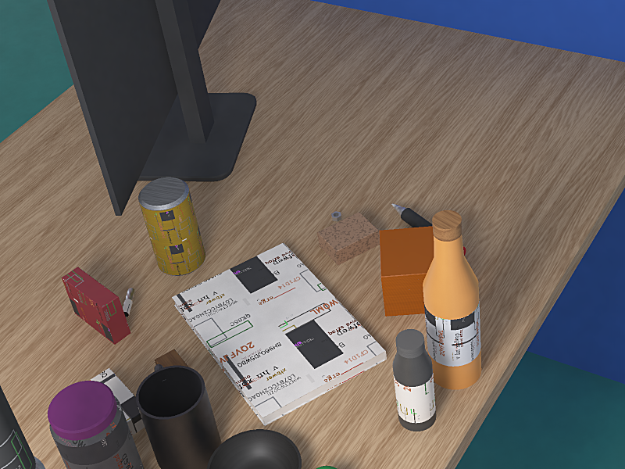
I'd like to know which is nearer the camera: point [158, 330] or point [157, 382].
point [157, 382]
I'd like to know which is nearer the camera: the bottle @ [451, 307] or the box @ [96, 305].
bottle
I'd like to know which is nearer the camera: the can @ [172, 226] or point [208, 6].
can @ [172, 226]
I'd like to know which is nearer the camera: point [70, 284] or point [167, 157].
point [70, 284]
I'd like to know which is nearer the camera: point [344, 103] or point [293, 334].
point [293, 334]
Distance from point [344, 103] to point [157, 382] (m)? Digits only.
0.7
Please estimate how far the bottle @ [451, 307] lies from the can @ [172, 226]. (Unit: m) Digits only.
0.4
